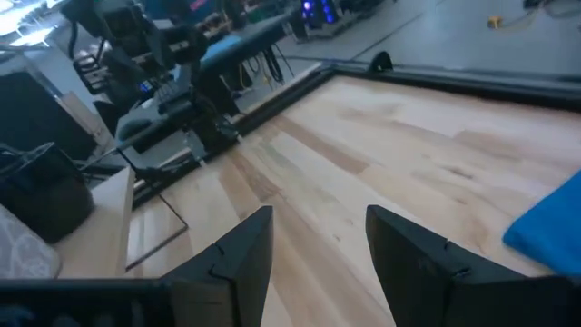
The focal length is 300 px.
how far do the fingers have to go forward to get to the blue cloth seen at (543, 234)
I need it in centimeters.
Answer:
approximately 11.4 cm
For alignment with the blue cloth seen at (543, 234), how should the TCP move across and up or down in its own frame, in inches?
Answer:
right 7.9 in; down 3.4 in
